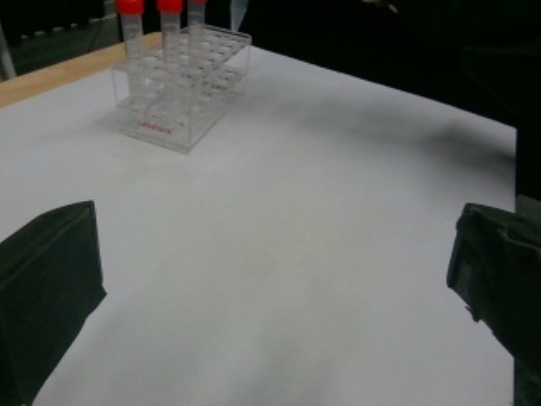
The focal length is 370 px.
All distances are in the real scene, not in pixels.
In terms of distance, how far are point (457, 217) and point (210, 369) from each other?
255 mm

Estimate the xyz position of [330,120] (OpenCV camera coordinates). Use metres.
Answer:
(0.072, -0.099, 0.452)

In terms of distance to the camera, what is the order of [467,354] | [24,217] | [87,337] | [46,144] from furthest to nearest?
[46,144], [24,217], [467,354], [87,337]

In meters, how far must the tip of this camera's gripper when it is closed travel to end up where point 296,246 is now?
0.177

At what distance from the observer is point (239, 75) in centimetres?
44.4

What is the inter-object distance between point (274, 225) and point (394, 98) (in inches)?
12.73

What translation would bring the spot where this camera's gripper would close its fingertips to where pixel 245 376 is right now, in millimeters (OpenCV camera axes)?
(-14, 90, 92)

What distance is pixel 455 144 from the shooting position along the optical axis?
44.5cm

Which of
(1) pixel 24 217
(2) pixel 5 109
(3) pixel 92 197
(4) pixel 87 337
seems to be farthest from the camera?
(2) pixel 5 109

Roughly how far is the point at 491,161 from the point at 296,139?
0.711ft

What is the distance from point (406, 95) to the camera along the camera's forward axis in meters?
0.539

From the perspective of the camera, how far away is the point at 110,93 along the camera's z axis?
1.402 feet

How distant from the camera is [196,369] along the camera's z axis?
0.204m

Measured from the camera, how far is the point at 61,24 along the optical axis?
2.117 m

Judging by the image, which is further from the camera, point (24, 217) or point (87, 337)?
point (24, 217)

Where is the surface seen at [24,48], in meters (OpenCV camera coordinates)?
(-1.348, -0.850, 1.897)

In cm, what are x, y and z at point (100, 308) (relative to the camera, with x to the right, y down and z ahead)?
(-10.7, 6.6, 22.2)

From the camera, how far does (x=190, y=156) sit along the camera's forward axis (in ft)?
1.168

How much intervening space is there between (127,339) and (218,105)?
0.289 meters

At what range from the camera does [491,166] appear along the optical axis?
16.39 inches

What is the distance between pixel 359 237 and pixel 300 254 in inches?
2.18

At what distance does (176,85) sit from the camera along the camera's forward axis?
1.041ft

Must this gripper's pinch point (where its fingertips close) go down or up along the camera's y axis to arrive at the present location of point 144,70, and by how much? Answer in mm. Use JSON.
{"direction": "up", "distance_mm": 128}

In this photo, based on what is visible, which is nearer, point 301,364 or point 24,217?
point 301,364

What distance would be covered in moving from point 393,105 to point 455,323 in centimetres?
33.3

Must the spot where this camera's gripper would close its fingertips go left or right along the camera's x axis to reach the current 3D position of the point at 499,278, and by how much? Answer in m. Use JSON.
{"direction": "right", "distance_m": 0.046}

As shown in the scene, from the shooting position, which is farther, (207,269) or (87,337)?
(207,269)
